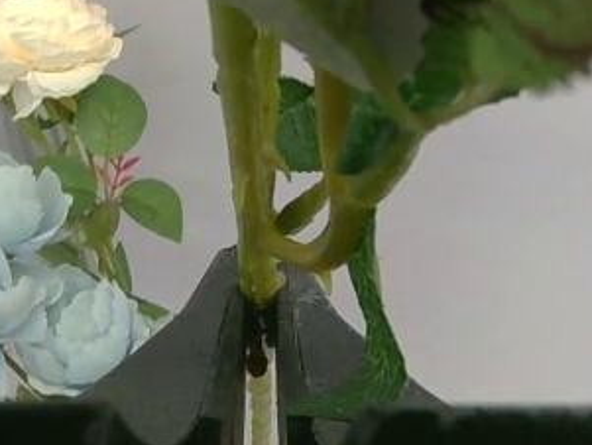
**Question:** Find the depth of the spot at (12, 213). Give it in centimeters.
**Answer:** Roughly 28.8 centimeters

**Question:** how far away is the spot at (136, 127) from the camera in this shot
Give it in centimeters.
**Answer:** Roughly 37.9 centimeters

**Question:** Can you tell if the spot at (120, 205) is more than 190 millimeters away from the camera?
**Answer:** Yes

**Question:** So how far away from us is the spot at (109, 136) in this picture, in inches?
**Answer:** Roughly 14.8 inches

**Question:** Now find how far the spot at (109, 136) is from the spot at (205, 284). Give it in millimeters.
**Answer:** Roughly 270 millimeters

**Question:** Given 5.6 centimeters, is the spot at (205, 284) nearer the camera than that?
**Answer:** No

